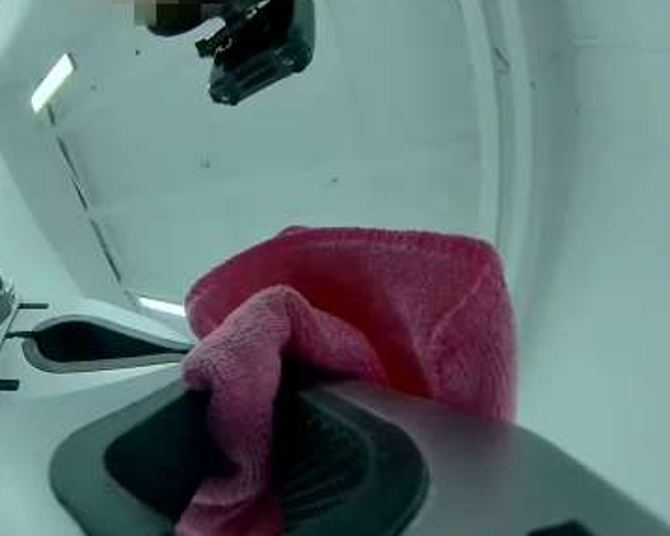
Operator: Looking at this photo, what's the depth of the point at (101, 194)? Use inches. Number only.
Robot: 111.4
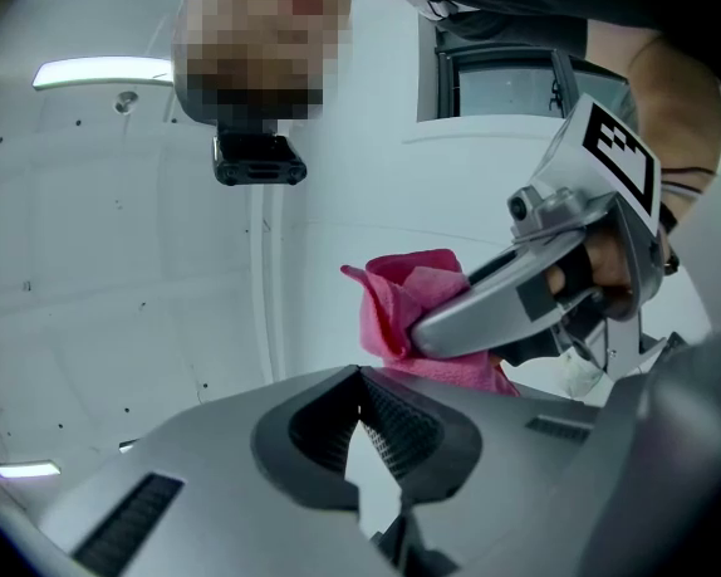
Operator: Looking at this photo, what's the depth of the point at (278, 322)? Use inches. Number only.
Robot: 64.4
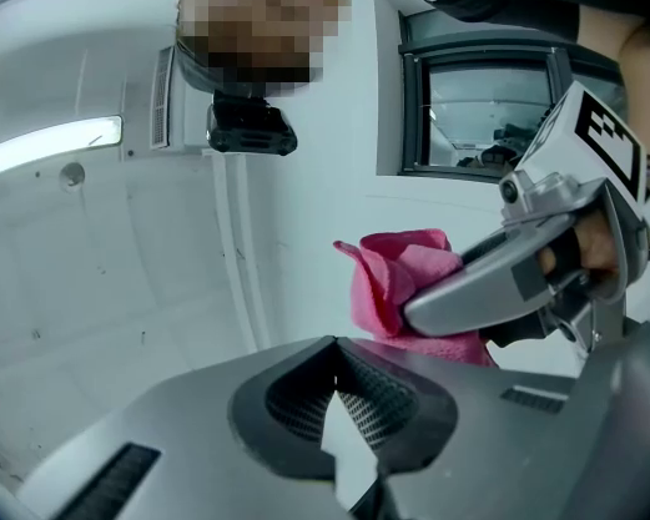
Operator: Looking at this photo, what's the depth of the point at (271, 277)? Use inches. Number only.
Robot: 77.1
